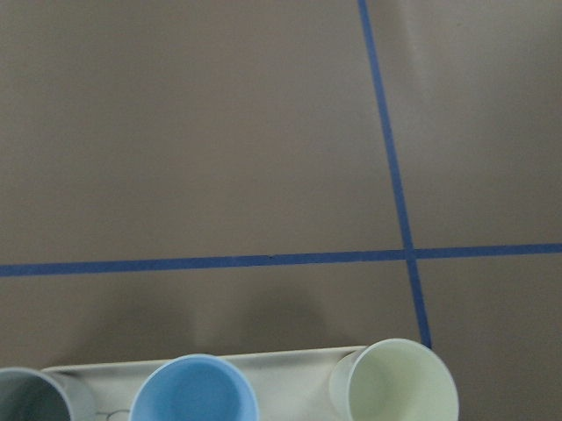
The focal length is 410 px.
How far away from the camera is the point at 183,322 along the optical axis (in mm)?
324

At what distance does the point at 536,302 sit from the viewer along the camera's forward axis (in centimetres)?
36.6

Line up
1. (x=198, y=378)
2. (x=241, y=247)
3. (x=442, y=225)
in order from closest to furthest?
(x=198, y=378) → (x=241, y=247) → (x=442, y=225)

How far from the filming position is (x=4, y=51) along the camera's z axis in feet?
1.212

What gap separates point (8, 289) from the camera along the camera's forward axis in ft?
1.038

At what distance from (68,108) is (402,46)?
331 millimetres

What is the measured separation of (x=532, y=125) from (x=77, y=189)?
44.0cm

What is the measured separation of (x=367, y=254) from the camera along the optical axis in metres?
0.358

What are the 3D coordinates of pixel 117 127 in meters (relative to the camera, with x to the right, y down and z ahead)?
(-0.146, -0.076, 0.362)

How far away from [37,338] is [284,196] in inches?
8.88

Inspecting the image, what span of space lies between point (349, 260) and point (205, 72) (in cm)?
22.2

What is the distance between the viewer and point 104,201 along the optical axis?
34.4 cm

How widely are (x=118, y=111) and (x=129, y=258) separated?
134 mm

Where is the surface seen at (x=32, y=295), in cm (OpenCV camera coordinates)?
(-19.4, 6.4, 31.7)

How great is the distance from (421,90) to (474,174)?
9.8 centimetres

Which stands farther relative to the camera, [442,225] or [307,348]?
[442,225]

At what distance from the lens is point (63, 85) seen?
1.205 ft

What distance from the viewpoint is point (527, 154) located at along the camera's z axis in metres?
0.406

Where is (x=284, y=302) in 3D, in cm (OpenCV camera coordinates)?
(0.3, 7.4, 33.6)

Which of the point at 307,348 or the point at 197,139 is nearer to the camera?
the point at 307,348

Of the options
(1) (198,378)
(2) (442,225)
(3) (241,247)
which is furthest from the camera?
(2) (442,225)

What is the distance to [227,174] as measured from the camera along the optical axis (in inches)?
14.30
